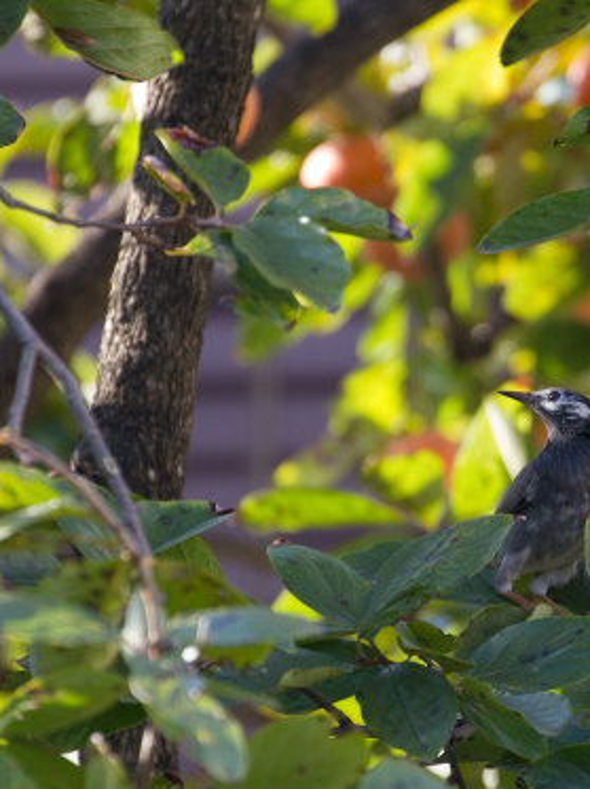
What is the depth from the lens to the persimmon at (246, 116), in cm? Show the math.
Edge pixels: (256, 85), (238, 148)
True span across the line of sight ~ 3.6 cm
Span in pixels = sqrt((256 - 238)**2 + (148 - 85)**2) = 66 px
Focal length ~ 15000 px
Distance = focal length * true span / span in pixels = 15000 * 3.6 / 66 = 818.2 cm
